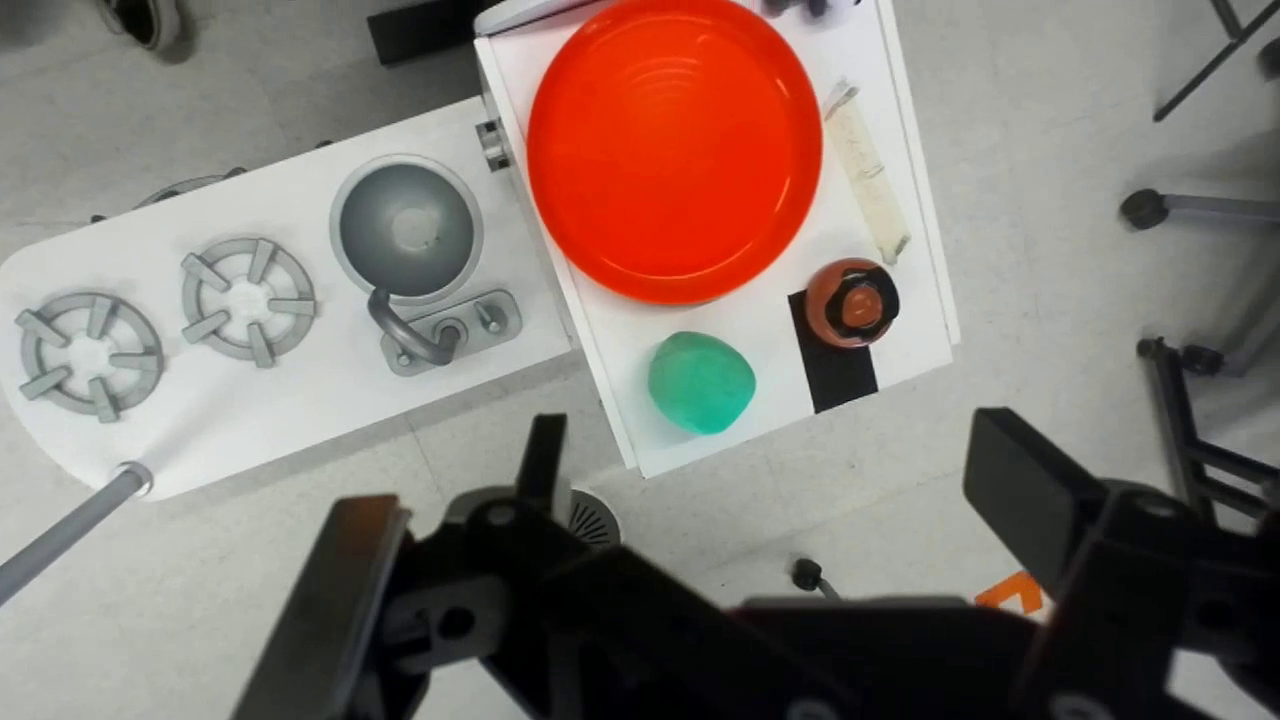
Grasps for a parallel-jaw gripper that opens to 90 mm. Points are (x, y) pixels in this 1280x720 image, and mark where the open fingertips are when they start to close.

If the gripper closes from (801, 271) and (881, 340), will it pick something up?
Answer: Yes

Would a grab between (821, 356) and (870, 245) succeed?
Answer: Yes

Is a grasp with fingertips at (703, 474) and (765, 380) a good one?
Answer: No

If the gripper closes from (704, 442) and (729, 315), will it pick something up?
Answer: Yes

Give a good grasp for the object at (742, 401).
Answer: [[646, 418], [743, 334]]

